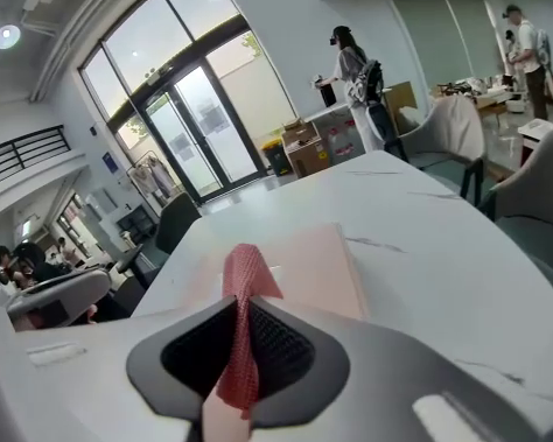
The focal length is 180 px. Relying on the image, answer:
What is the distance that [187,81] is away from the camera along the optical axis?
2.208 m

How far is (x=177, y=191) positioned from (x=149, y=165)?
70.0 centimetres

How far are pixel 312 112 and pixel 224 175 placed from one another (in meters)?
1.845

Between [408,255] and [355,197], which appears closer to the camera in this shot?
[408,255]

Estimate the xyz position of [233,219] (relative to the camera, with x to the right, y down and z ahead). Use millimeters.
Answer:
(-123, -3, 506)

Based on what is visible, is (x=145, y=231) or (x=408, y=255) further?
(x=145, y=231)

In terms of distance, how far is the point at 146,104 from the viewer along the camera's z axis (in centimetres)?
230.2

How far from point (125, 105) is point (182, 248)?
3764mm

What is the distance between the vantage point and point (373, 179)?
36.4 cm

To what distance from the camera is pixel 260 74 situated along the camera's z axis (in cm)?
221.4

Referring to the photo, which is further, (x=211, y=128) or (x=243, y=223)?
(x=211, y=128)

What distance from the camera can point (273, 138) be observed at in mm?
2768

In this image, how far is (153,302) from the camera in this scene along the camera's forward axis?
32.4 cm

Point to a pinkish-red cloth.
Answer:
[245,273]

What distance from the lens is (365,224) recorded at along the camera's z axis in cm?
27.8

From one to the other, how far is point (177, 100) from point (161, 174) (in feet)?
4.387

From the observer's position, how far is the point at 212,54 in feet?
6.547

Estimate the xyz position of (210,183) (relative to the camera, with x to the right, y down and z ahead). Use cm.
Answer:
(-126.3, -72.4, 321.9)
